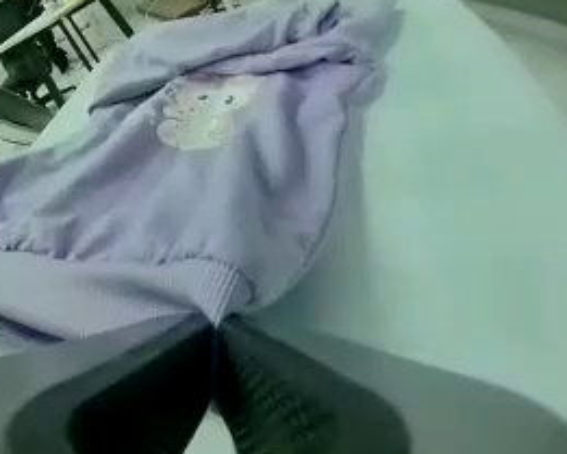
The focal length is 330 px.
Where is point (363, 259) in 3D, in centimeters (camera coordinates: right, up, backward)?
(4.6, -1.9, -19.4)

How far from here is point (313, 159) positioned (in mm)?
231

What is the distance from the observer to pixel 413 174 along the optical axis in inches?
8.46

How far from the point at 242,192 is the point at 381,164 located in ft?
0.332

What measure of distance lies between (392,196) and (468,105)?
10.3cm

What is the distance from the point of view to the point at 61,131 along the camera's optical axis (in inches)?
15.73

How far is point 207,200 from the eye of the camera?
0.684 feet

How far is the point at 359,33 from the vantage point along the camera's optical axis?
0.945ft

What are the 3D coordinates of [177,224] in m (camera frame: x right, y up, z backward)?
(-0.069, 0.000, -0.207)

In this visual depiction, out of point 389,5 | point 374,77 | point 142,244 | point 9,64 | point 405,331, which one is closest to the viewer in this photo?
point 405,331

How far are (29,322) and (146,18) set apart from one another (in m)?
3.918

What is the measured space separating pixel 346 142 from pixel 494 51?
170 mm

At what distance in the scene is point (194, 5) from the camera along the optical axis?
2.422 m

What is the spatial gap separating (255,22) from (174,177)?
0.220 meters

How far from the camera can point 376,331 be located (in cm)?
17.1

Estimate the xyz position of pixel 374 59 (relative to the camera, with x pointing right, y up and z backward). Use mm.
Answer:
(91, 152, -282)

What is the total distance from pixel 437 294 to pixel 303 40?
268 millimetres

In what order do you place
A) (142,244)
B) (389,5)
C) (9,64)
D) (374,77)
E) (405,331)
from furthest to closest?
(9,64), (389,5), (374,77), (142,244), (405,331)

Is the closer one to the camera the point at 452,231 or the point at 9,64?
the point at 452,231

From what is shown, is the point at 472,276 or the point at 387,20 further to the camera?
the point at 387,20

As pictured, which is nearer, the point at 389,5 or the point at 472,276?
the point at 472,276

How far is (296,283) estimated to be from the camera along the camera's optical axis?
7.56 inches

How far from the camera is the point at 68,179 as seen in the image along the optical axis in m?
0.242
